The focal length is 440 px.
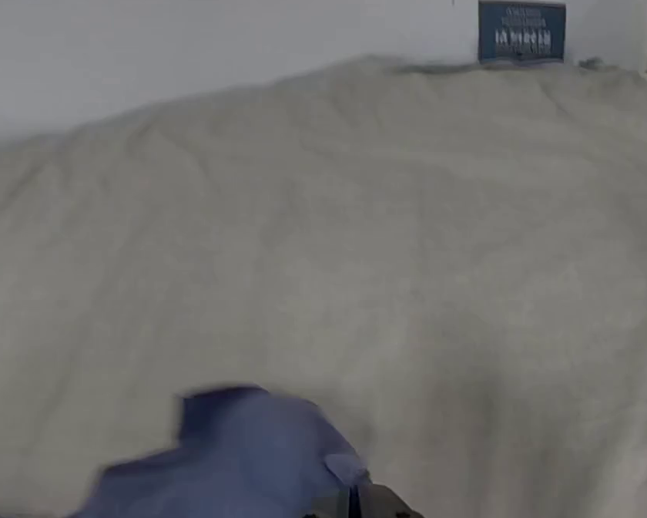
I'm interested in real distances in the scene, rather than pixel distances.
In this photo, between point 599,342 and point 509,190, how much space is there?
0.181 meters

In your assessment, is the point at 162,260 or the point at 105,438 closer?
the point at 105,438

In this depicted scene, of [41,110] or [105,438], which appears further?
[41,110]

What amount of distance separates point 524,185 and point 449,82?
1.080 ft

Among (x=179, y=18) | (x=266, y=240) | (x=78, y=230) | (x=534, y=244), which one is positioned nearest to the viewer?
(x=534, y=244)

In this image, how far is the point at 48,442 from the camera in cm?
25.7

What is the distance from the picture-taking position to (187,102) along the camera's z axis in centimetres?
74.2

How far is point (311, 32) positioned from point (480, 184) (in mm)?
571

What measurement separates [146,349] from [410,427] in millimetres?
199

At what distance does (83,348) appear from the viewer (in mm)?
317

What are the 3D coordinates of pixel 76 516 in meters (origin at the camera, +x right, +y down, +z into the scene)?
(-0.156, 0.152, 0.211)

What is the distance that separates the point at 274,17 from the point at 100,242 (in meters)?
0.583

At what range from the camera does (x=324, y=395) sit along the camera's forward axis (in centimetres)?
25.8

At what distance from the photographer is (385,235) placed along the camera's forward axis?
0.359 metres

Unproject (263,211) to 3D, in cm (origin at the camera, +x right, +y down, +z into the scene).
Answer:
(-5.8, -4.5, 41.5)

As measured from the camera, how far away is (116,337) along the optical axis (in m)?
0.321

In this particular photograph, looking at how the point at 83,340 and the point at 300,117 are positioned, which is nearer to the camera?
the point at 83,340

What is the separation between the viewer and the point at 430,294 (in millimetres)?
303

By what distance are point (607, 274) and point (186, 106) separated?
2.251 feet

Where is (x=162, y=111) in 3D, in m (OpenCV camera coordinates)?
(-0.288, -0.266, 0.730)

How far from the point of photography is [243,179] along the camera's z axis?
1.544 ft

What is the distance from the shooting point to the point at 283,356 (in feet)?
0.932

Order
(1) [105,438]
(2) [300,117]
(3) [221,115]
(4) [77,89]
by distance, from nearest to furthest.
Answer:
1. (1) [105,438]
2. (2) [300,117]
3. (3) [221,115]
4. (4) [77,89]
